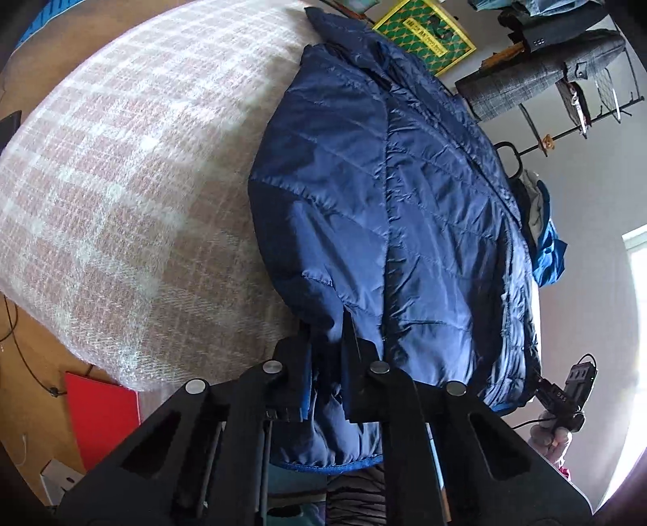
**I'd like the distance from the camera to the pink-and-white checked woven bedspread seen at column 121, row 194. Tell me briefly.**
Close to 0.11 m.

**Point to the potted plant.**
I don't see any potted plant in this image.

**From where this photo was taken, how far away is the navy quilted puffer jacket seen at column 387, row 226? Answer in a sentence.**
Its depth is about 0.19 m.

